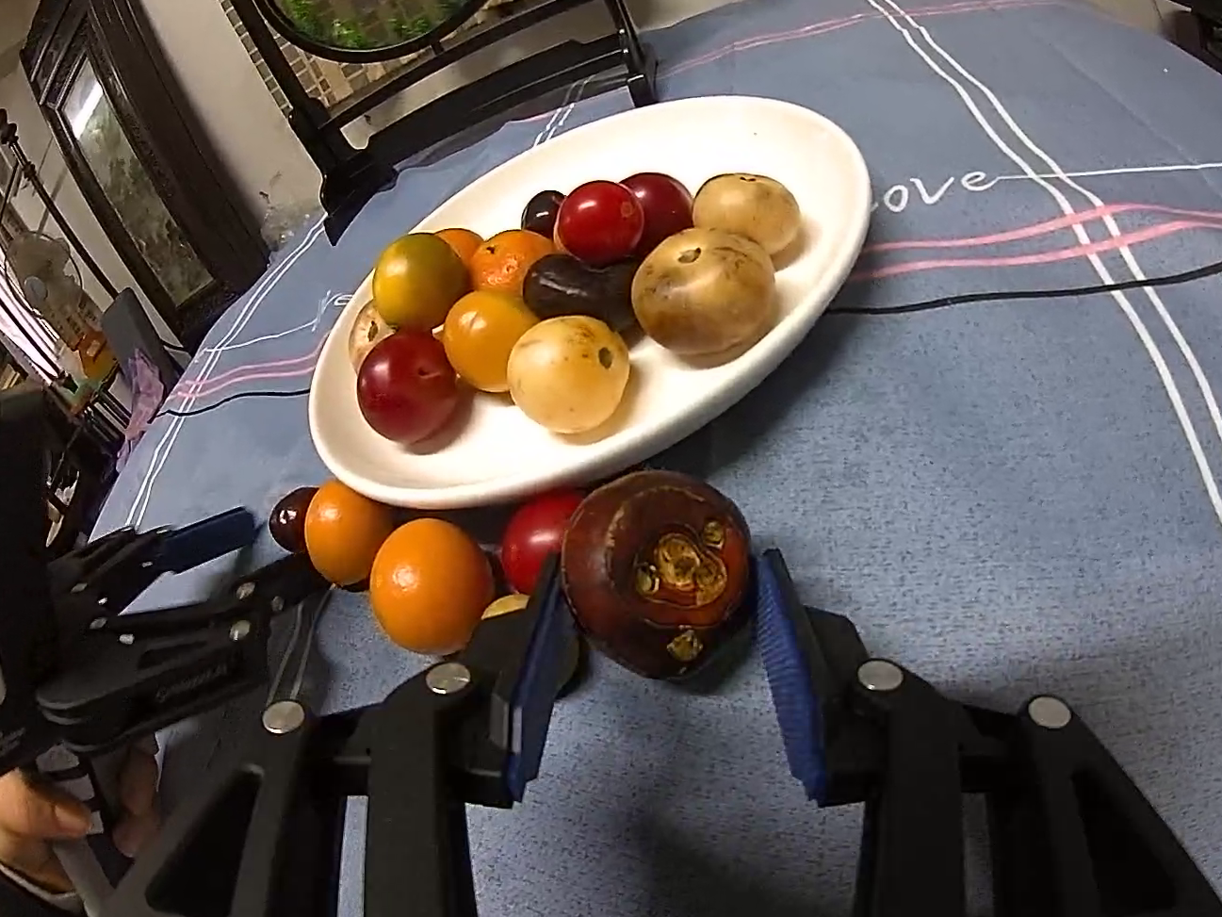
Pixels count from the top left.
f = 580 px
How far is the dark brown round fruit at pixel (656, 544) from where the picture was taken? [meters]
roughly 0.111 m
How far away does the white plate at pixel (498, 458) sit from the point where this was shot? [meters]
roughly 0.194 m
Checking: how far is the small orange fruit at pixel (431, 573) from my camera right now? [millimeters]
roughly 143 mm
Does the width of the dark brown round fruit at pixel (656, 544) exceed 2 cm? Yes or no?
yes
